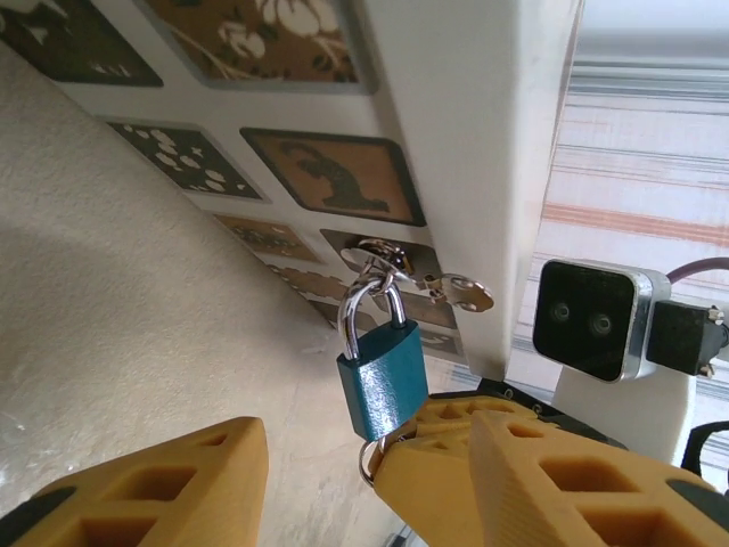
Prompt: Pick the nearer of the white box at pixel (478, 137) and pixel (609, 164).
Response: The white box at pixel (478, 137), it seems.

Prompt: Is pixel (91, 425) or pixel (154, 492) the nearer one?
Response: Pixel (154, 492) is the nearer one.

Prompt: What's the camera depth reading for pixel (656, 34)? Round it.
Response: Roughly 72 cm.

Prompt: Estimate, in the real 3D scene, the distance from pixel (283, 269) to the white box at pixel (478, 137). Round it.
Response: Best guess: 11 cm.

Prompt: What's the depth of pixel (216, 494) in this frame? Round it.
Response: About 7 cm from the camera.

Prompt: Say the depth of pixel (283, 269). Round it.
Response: Looks like 15 cm.

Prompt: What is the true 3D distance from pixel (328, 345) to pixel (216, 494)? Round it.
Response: The distance is about 16 cm.

